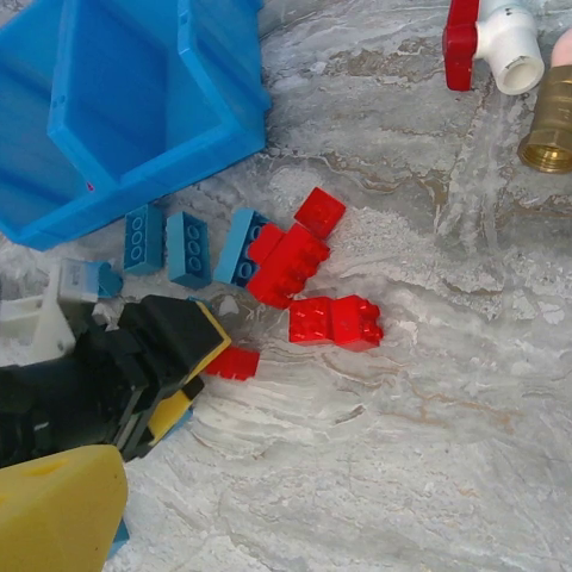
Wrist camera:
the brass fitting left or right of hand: right
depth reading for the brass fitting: 28 centimeters
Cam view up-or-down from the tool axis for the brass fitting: up
